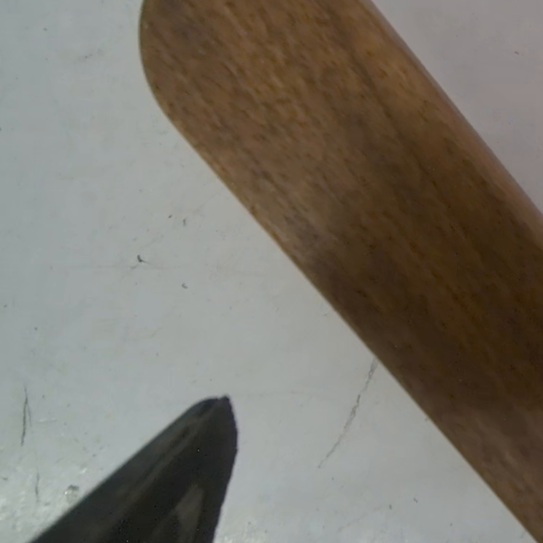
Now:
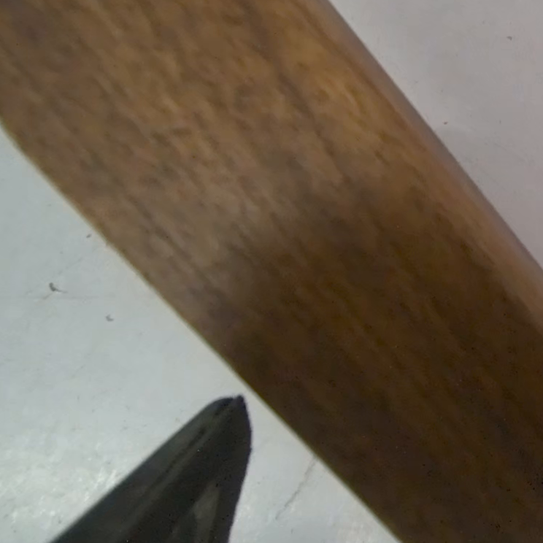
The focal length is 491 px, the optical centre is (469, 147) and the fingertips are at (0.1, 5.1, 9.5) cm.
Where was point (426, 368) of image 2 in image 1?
[456, 277]
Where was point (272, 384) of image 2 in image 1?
[341, 290]
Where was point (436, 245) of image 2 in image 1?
[463, 181]
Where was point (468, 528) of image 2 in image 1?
[487, 408]
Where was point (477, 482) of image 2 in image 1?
[493, 369]
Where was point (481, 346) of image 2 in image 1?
[496, 259]
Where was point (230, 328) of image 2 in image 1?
[312, 246]
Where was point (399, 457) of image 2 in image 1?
[434, 348]
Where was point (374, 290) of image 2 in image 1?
[418, 216]
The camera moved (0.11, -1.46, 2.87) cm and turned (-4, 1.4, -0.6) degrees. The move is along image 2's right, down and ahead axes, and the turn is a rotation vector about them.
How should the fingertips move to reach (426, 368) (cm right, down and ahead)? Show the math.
Same point in image 1: (456, 277)
Lens distortion: small
Corrected for the turn = (456, 277) rotated by (4, -1.4, 0.6) degrees = (443, 241)
Shift in y = 241 - 368 = -127 px
Pixels from centre = 241 - 147 = 94 px
Depth = (focal length * move down - pixels from centre * move ahead) / shift = (491 * (-1.46) - 94 * 2.87) / (-127) = (-716.86 - 269.78) / (-127) = -986.64 / (-127) = 7.8 cm
Right of the camera ~ -0.7 cm
Down from the camera ~ 3.3 cm
From the fingertips = (right, down, depth) - fingertips = (-0.7, 3.3, 7.8) - (0.1, 5.1, 9.5) = (-0.8, -1.8, -1.7) cm
Between the fingers? no
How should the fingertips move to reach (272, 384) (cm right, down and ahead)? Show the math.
Same point in image 1: (341, 290)
Lens distortion: small
Corrected for the turn = (341, 290) rotated by (4, -1.4, 0.6) degrees = (329, 253)
Shift in y = 253 - 384 = -131 px
Pixels from centre = 253 - 147 = 106 px
Depth = (focal length * move down - pixels from centre * move ahead) / shift = (491 * (-1.46) - 106 * 2.87) / (-131) = (-716.86 - 304.22) / (-131) = -1021.08 / (-131) = 7.8 cm
Right of the camera ~ -3.1 cm
Down from the camera ~ 3.5 cm
From the fingertips = (right, down, depth) - fingertips = (-3.1, 3.5, 7.8) - (0.1, 5.1, 9.5) = (-3.2, -1.6, -1.7) cm
Between the fingers? no
